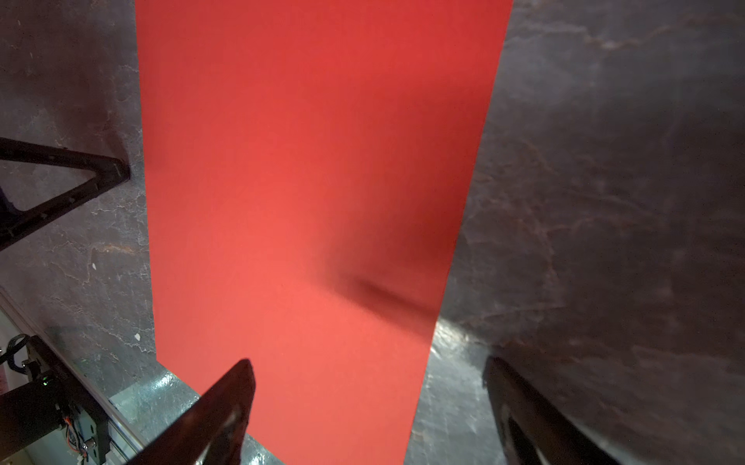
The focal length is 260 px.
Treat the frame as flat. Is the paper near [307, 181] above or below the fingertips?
In the frame, the paper near [307, 181] is above the fingertips.
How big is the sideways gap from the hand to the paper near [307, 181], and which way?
1.2 inches to the left or so.
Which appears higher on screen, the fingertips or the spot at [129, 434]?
In the image, the fingertips appear higher than the spot at [129, 434].
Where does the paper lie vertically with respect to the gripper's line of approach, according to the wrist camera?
Estimate: 2.0 inches up.
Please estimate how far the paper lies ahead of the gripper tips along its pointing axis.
The paper is 2.2 inches ahead.
